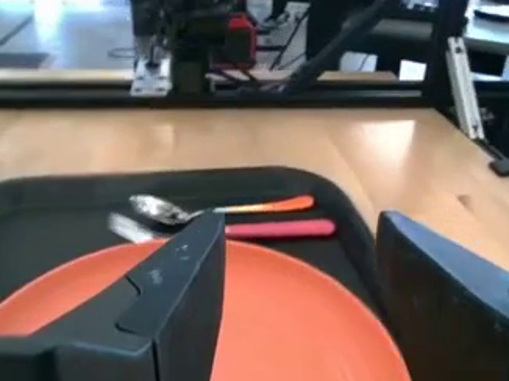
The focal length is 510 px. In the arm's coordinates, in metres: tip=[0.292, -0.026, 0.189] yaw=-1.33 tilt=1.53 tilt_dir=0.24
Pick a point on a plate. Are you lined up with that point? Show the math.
Plate: at (281, 339)
Spot straight below the gripper: below the image
Gap right in the image ≈ 0.010 m
Gap up in the image ≈ 0.162 m
Image right, in the arm's axes = (cos(yaw), sin(yaw)) = (cos(-1.33), sin(-1.33)) = (0.238, -0.971)
Image up, in the arm's axes = (-sin(yaw), cos(yaw)) = (0.971, 0.238)
Move = gap right × image right + gap up × image up = 0.010 × (0.238, -0.971) + 0.162 × (0.971, 0.238) = (0.160, 0.029) m
New position = tip + move = (0.292, -0.026) + (0.160, 0.029) = (0.452, 0.003) m
Distance to move = √(0.160² + 0.029²) = 0.163 m
Lined up (within 0.02 m)? 0.163 ≥ 0.02, so no
